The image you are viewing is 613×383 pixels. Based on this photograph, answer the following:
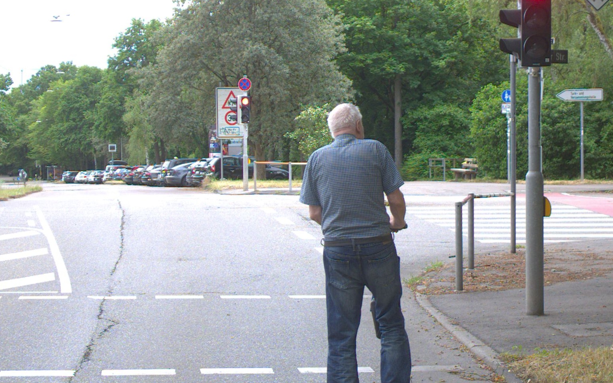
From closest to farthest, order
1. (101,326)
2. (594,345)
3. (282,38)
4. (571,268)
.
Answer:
1. (594,345)
2. (101,326)
3. (571,268)
4. (282,38)

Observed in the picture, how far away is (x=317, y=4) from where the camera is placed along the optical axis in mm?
52655

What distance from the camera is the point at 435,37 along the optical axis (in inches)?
2408

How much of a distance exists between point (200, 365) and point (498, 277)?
6.96m

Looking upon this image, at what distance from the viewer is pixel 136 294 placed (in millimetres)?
14612

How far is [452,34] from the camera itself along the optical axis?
2440 inches

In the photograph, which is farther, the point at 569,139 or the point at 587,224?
the point at 569,139

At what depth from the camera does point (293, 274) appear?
17051 mm

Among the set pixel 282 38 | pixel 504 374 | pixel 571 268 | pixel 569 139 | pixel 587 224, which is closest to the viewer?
pixel 504 374

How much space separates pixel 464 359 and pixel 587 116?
1351 inches

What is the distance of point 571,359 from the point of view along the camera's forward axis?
30.7 feet

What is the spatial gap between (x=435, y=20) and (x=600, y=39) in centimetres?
1239

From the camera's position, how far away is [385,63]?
61723 mm

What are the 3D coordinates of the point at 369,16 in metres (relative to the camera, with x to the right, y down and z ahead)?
(2.85, -7.86, 61.68)

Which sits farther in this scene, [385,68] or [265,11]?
[385,68]

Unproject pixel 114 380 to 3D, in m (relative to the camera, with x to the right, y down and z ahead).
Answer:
(-1.33, 1.29, 9.36)

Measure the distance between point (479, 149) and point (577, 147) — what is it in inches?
646

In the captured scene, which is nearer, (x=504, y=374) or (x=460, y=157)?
(x=504, y=374)

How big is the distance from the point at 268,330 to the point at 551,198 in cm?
2303

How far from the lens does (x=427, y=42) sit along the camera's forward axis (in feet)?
200

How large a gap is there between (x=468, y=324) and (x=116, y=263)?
22.7 feet

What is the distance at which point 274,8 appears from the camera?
51213mm

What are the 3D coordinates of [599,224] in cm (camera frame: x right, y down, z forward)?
(561, 61, 2602)
